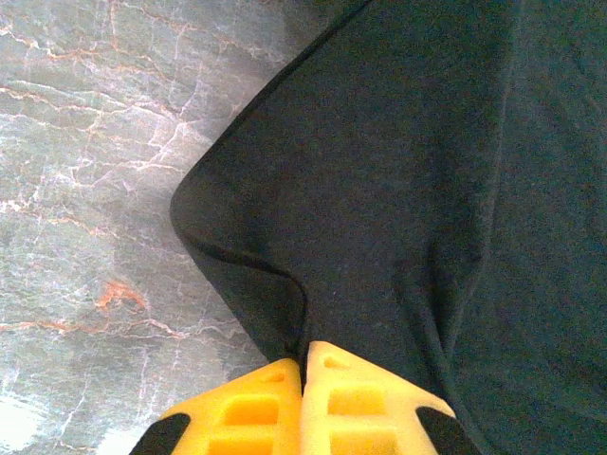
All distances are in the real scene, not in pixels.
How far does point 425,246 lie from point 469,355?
0.232 feet

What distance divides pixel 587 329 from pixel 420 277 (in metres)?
0.137

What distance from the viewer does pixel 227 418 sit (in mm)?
69

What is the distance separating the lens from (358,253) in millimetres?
192

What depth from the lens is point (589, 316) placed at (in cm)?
24.6

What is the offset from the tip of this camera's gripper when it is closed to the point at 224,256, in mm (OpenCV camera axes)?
(-35, -22, 75)

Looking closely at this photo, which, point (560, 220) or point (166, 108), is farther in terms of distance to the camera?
point (560, 220)

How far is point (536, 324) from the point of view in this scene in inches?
9.17

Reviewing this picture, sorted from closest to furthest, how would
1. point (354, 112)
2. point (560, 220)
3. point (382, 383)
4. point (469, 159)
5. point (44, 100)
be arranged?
point (382, 383) → point (44, 100) → point (354, 112) → point (469, 159) → point (560, 220)

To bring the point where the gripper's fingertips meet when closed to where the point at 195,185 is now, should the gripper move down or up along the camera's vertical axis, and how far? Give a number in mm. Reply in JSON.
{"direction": "up", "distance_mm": 54}

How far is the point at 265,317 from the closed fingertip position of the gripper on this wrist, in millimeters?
85

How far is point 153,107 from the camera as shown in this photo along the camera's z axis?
0.157m

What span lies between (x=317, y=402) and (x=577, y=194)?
26.2 cm

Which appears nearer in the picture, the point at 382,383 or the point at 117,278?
the point at 382,383

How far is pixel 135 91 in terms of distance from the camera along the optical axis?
154mm

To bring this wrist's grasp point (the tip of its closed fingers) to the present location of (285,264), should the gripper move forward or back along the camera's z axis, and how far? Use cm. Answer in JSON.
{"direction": "forward", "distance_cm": 8.7}

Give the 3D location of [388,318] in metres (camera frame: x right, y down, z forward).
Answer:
(0.048, 0.048, 0.198)

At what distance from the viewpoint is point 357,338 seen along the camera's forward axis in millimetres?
193

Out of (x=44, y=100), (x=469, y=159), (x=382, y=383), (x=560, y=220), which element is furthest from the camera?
(x=560, y=220)

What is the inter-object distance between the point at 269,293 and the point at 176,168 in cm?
7.1

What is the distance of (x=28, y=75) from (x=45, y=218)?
0.179 feet

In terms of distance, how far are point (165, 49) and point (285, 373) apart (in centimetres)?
14.3

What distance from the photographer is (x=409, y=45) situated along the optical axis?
198mm

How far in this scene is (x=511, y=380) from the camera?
22.4 centimetres

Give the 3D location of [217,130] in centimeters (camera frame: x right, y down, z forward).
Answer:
(-3.6, -4.4, 16.7)

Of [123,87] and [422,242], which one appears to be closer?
[123,87]

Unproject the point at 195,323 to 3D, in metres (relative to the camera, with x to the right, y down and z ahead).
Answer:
(-0.046, 0.043, 0.166)
